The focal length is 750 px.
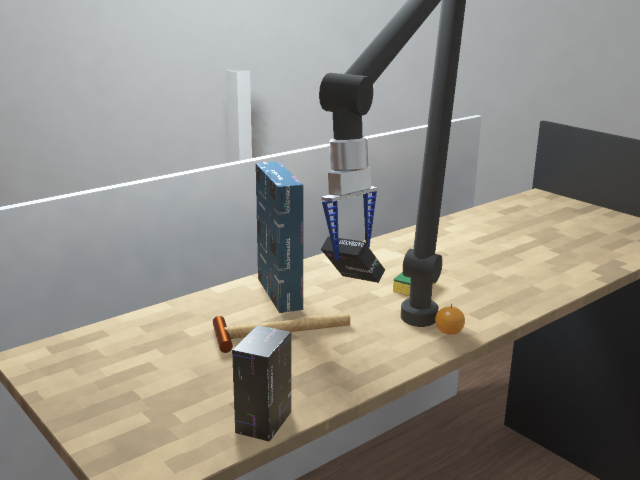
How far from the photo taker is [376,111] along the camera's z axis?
4632mm

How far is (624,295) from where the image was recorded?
7.664 feet

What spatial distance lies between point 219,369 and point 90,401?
0.238 meters

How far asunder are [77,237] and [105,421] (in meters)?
0.652

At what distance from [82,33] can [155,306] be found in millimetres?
3086

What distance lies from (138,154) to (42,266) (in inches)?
114.12

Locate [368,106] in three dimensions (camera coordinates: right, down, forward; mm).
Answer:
(77, -212, 1185)

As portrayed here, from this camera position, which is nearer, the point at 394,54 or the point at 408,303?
the point at 394,54

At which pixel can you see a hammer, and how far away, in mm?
[290, 325], 1532 mm

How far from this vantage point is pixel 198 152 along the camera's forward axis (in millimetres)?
4588

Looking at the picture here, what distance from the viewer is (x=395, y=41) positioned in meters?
1.237

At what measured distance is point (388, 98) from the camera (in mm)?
4612

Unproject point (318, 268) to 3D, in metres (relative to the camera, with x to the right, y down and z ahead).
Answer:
(-0.004, 0.071, 1.857)

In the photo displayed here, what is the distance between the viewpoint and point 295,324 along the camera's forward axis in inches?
60.41

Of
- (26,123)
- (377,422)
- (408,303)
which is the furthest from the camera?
(26,123)

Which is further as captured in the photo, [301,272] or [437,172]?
[301,272]

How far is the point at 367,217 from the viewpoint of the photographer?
4.113 ft

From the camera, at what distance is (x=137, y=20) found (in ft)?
14.003
